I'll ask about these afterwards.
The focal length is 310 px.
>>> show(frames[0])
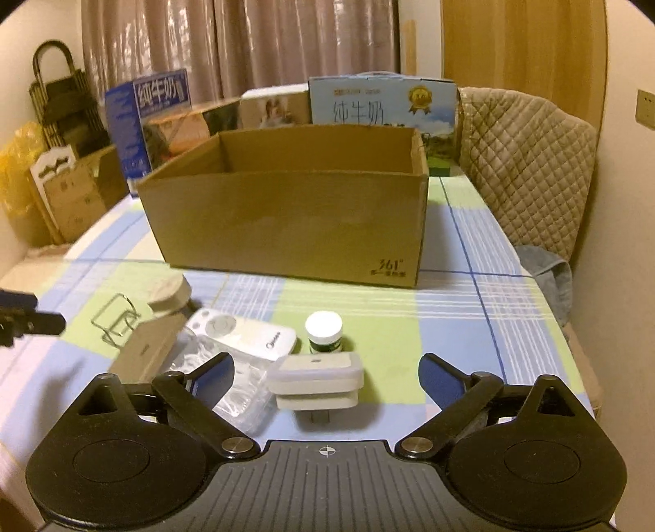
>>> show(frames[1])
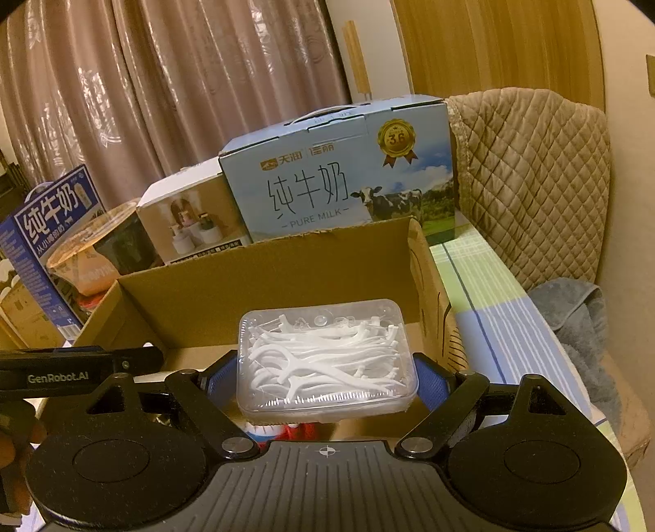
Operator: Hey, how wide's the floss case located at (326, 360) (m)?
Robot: 0.071 m
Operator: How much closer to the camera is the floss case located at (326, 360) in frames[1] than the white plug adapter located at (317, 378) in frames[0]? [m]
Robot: 0.064 m
